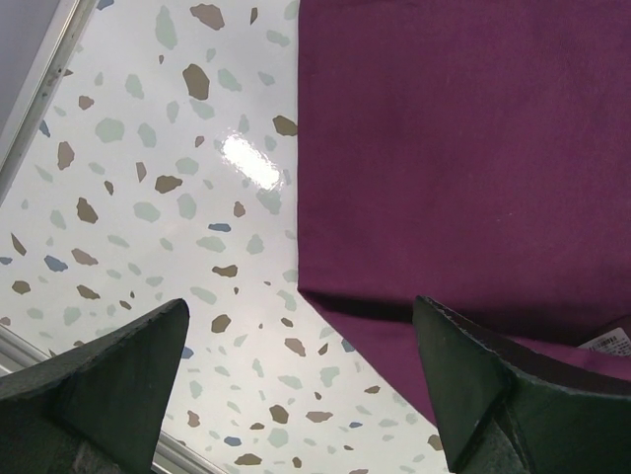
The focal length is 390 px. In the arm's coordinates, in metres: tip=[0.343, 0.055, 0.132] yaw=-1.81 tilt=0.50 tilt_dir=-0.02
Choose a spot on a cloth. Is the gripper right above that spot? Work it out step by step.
Cloth: at (465, 123)
Where the gripper would land: (327, 216)
Error right in the image ≈ 0.082 m
Error up in the image ≈ 0.062 m
Image right, in the arm's axes = (cos(yaw), sin(yaw)) = (cos(-1.81), sin(-1.81)) = (-0.237, -0.972)
Image up, in the arm's axes = (-sin(yaw), cos(yaw)) = (0.972, -0.237)
Move = error right × image right + error up × image up = 0.082 × (-0.237, -0.972) + 0.062 × (0.972, -0.237) = (0.041, -0.094) m
Goal = tip + move = (0.343, 0.055) + (0.041, -0.094) = (0.384, -0.039) m
Length of the move = √(0.041² + (-0.094)²) = 0.103 m
Lined up (within 0.02 m)? 0.103 ≥ 0.02, so no
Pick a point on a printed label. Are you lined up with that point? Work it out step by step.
Printed label: at (614, 343)
Where the gripper would land: (327, 216)
Error right in the image ≈ 0.198 m
Error up in the image ≈ -0.076 m
Image right, in the arm's axes = (cos(yaw), sin(yaw)) = (cos(-1.81), sin(-1.81)) = (-0.237, -0.972)
Image up, in the arm's axes = (-sin(yaw), cos(yaw)) = (0.972, -0.237)
Move = error right × image right + error up × image up = 0.198 × (-0.237, -0.972) + (-0.076) × (0.972, -0.237) = (-0.121, -0.174) m
Goal = tip + move = (0.343, 0.055) + (-0.121, -0.174) = (0.222, -0.119) m
Length of the move = √((-0.121)² + (-0.174)²) = 0.212 m
Lined up (within 0.02 m)? 0.212 ≥ 0.02, so no
